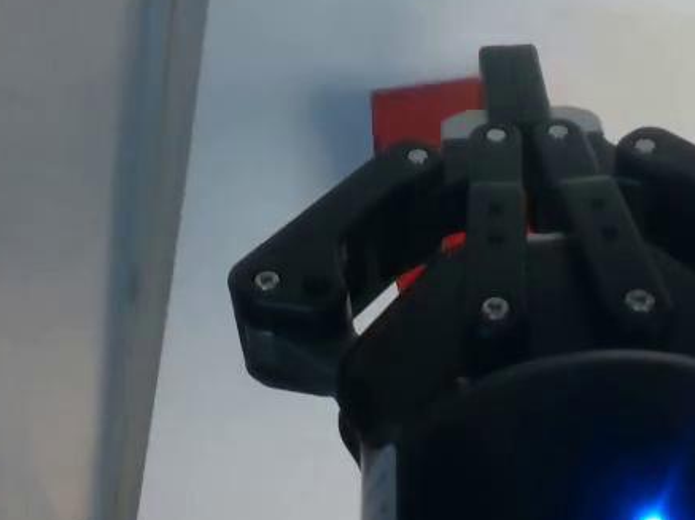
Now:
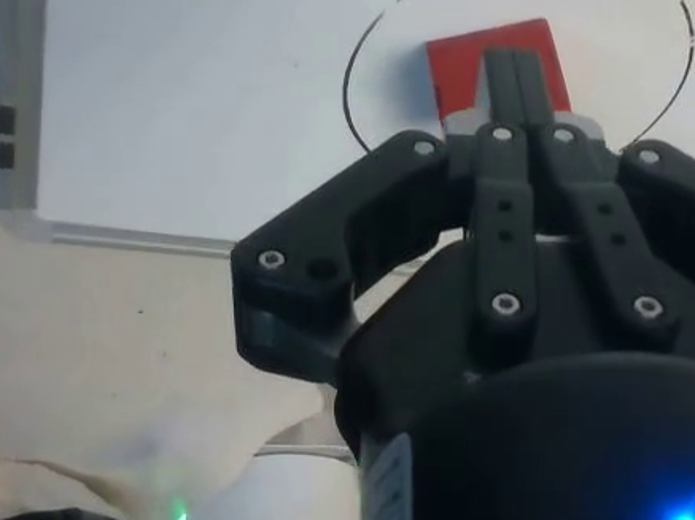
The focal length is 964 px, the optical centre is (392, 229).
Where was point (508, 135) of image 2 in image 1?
moved
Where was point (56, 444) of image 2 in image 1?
out of view
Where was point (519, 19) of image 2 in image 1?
hidden
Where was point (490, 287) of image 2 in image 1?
moved
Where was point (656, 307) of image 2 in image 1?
moved
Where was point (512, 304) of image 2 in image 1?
moved
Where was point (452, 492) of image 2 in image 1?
on the gripper
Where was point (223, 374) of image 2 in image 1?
out of view
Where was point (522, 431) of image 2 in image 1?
on the gripper
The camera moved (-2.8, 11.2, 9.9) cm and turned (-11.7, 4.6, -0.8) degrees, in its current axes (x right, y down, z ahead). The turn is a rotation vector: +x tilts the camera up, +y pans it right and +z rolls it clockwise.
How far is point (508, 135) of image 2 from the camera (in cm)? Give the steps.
In image 1: it moved, so can't triangulate
Depth: about 19.0 cm
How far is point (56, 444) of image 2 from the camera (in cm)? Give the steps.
In image 1: out of view, so can't triangulate
Depth: about 69.6 cm
